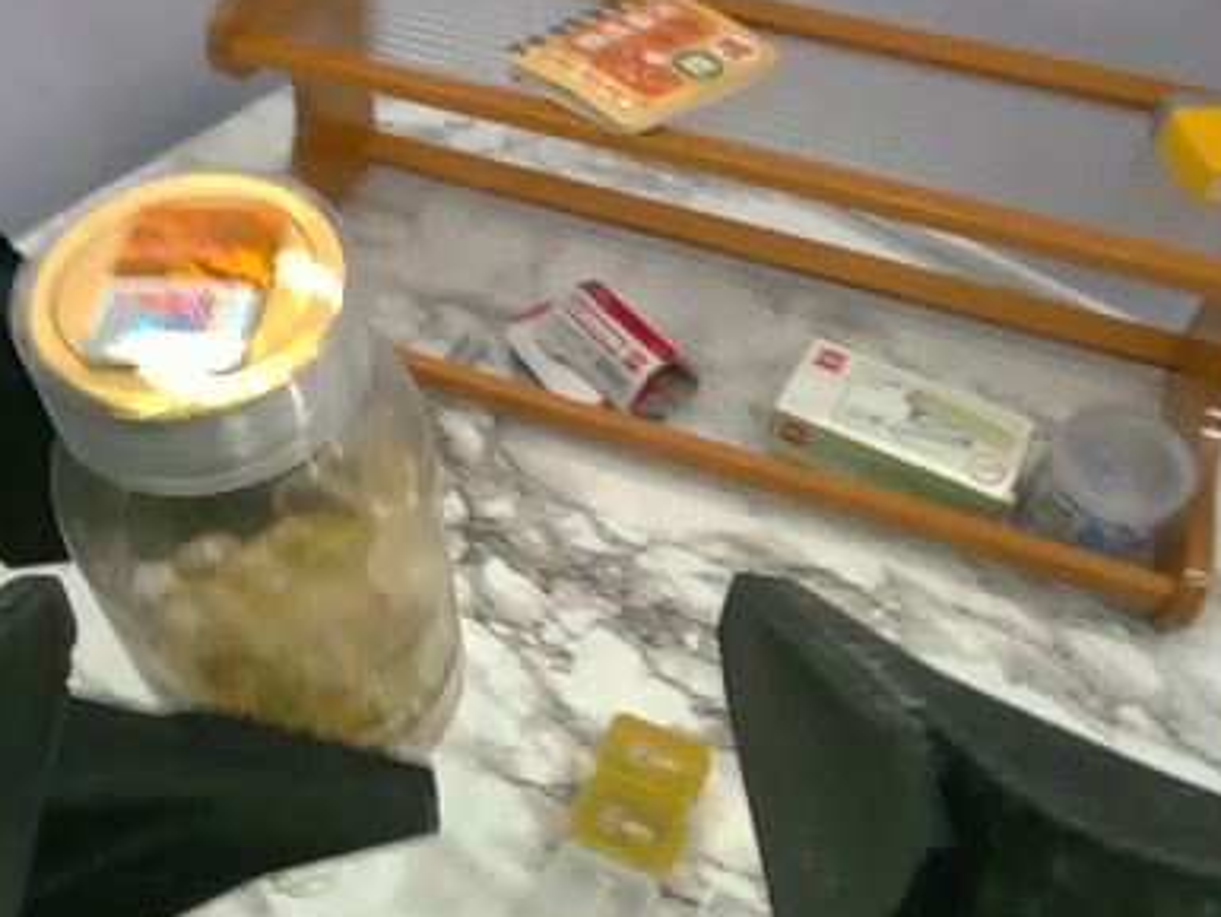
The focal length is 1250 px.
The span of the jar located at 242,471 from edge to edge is 48 mm.
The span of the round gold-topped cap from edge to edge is 37 mm.
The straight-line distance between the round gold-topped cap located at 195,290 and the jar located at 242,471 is 21 mm.
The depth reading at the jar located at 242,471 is 138 mm.
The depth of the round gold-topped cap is 138 mm.
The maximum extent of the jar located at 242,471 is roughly 76 mm.
